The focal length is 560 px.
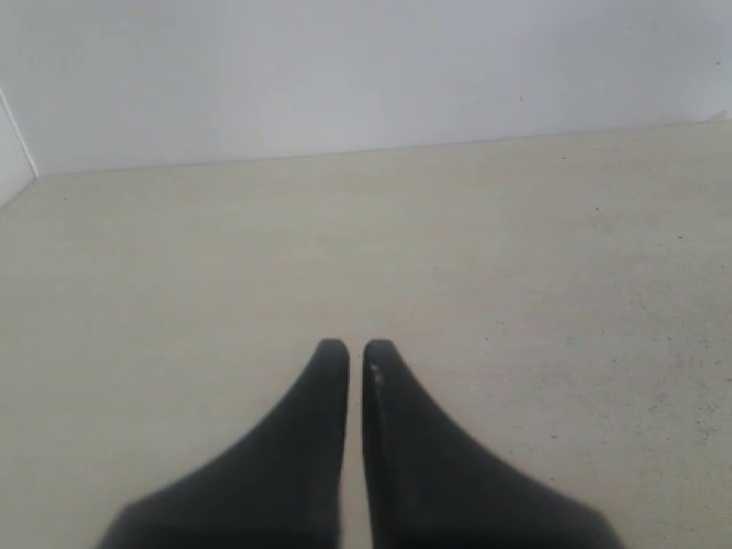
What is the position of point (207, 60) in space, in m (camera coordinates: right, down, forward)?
(-0.171, -0.207, 0.621)

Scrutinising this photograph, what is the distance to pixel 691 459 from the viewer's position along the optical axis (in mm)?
287

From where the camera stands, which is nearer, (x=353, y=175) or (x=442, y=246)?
(x=442, y=246)

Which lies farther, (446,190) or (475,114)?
(475,114)

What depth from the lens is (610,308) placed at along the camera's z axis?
38.4cm

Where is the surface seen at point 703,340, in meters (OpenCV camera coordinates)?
(0.209, 0.056, 0.350)

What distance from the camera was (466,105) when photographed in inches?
25.94

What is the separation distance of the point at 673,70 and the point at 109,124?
64.6cm

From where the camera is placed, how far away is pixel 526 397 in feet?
1.09

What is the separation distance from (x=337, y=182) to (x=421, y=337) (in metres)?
0.27

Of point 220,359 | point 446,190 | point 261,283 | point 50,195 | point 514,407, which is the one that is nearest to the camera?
point 514,407

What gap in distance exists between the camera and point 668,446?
0.968 feet

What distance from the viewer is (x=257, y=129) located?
665 mm

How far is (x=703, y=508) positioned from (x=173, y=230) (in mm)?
473

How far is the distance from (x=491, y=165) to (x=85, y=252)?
16.31 inches

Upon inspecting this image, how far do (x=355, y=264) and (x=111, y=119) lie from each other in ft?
1.23

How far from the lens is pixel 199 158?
2.240 feet

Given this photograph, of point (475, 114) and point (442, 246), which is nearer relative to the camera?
point (442, 246)

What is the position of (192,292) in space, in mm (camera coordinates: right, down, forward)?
(-140, 36, 463)

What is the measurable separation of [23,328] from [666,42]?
690 millimetres

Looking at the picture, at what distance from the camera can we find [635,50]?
24.76 inches

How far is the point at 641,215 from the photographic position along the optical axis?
476 mm

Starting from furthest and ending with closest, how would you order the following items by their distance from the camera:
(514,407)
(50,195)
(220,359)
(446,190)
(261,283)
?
(50,195) > (446,190) > (261,283) > (220,359) > (514,407)
